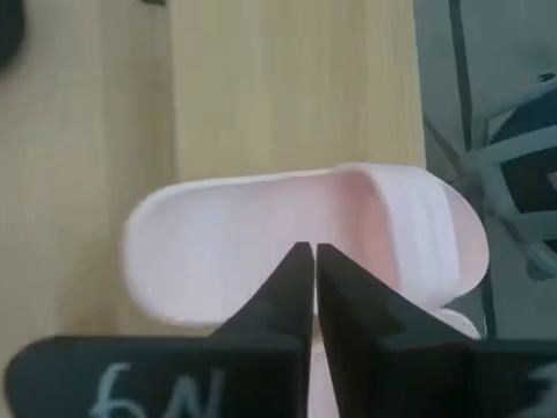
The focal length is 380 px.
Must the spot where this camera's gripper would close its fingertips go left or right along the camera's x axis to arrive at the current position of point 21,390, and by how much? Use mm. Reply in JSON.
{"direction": "left", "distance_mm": 34}

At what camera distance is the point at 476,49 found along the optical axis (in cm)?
180.0

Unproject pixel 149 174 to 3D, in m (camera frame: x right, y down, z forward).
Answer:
(-0.122, -0.032, 0.355)

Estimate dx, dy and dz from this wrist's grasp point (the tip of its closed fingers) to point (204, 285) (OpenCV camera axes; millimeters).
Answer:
(-48, 21, 87)

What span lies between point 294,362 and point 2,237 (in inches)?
13.97

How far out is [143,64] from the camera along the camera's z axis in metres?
0.36

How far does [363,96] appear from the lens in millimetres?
278

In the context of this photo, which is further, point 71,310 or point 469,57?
point 469,57

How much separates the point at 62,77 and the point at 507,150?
113.1 centimetres

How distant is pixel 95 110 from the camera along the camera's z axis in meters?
0.34

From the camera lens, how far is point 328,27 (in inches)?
10.60

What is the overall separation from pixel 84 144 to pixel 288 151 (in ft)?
0.65

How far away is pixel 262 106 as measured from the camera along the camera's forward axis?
245 millimetres

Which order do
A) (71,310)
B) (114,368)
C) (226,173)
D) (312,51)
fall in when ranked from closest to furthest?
1. (114,368)
2. (226,173)
3. (312,51)
4. (71,310)

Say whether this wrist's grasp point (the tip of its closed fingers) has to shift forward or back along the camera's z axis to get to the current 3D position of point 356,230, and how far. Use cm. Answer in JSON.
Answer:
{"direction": "forward", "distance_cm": 12.9}

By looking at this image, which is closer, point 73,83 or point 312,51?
point 312,51

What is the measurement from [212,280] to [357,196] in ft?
0.34

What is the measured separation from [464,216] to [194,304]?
19.8 cm

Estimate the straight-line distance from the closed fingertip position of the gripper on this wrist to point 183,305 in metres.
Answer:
0.10

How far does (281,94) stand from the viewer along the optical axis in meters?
0.25

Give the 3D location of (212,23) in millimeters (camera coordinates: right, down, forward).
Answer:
(-41, -116, 235)

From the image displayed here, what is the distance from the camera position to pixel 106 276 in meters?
0.34

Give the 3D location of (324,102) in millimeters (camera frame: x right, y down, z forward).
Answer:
(32, -74, 264)

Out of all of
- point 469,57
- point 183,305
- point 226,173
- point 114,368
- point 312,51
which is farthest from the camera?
point 469,57

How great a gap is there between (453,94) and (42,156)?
1.78 metres

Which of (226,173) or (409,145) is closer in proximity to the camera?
(226,173)

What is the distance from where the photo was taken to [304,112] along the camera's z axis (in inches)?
10.12
